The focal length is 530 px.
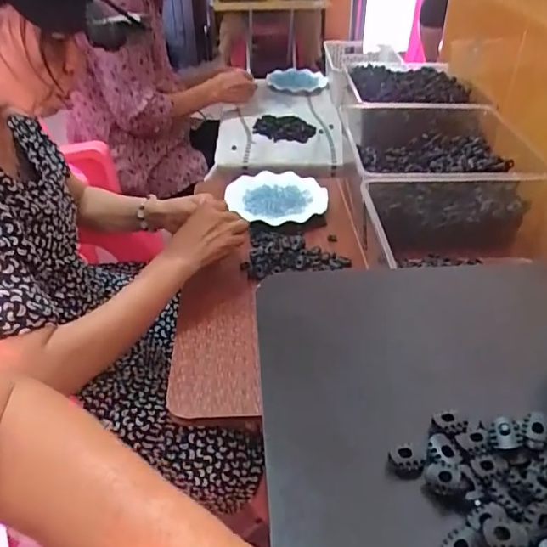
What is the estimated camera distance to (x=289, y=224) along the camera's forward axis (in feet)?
3.028

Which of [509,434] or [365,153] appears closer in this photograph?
[509,434]

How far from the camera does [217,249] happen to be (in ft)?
2.514

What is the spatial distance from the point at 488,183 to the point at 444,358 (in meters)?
0.378

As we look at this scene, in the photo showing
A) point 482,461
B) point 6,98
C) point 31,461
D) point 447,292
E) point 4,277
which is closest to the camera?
point 31,461

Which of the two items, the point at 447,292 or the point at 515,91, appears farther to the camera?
the point at 515,91

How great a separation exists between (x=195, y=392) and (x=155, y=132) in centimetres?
87.2

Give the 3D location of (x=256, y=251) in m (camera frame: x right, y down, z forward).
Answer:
(-0.027, -0.035, 0.855)

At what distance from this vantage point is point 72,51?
0.709 m

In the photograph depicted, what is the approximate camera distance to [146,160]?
139.6 centimetres

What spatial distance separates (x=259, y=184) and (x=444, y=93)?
1.771 ft

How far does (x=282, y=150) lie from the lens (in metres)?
1.281

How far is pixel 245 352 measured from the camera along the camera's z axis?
690 millimetres

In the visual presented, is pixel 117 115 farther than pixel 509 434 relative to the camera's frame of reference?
Yes

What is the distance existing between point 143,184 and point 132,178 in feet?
0.116

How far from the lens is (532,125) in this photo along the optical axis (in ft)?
4.483

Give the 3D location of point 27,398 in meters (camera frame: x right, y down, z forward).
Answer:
(-0.143, 0.073, 0.307)

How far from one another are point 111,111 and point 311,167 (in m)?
0.514

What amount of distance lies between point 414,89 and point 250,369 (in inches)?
35.41

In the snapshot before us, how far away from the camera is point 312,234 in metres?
0.926

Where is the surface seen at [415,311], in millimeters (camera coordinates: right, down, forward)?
(142, 38, 527)

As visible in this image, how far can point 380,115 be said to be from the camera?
1.099 m

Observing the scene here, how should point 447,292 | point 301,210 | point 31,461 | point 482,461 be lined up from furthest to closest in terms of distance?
1. point 301,210
2. point 447,292
3. point 482,461
4. point 31,461
